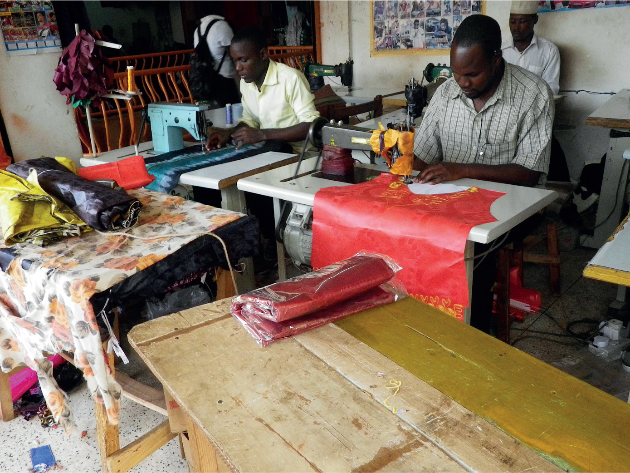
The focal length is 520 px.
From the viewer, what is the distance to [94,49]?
2.41m

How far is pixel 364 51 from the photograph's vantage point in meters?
5.61

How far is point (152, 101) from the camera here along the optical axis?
5.57 meters

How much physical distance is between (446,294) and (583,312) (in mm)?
1404

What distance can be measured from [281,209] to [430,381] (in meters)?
1.28

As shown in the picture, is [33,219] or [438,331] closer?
[438,331]

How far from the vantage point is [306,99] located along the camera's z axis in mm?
2911

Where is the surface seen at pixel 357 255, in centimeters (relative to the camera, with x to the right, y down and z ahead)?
(11, 5, 136)

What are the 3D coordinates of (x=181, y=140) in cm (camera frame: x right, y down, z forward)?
(-69, -50, 271)

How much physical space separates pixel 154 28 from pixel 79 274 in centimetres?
866

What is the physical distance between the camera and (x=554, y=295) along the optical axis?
277 cm

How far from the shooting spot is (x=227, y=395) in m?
0.92

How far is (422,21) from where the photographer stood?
5.00 metres

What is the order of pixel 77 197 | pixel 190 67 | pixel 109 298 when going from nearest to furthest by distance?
pixel 109 298, pixel 77 197, pixel 190 67

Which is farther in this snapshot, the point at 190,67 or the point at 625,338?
the point at 190,67

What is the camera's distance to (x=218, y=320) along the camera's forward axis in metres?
1.18

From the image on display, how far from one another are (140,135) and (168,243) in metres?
1.30

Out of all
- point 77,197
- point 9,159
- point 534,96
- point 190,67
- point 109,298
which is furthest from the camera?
point 190,67

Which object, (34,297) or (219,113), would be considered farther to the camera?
(219,113)

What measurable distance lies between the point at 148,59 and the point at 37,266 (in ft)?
21.6

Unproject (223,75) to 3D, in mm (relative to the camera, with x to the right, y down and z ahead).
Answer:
(-675, -1190, 3829)

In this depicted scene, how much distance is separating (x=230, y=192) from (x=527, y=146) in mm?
1262

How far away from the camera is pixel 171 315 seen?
121 centimetres
